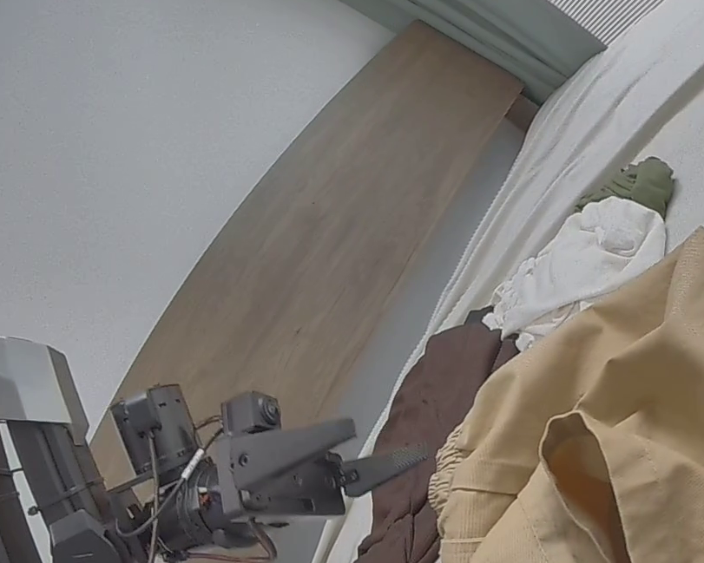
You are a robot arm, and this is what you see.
What depth would a depth sensor at the camera report for the point at (168, 124)? (Unit: cm) Format: JSON
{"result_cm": 111.3}
depth from camera for the point at (168, 75)
(Unit: cm) Format: JSON
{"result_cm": 116.2}
From this vantage point, how far off is the point at (526, 286)? (Unit: cm) Format: JSON
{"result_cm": 45.5}
What's the z-distance of the point at (171, 111) from the camera? (Unit: cm) Format: JSON
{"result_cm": 112.6}
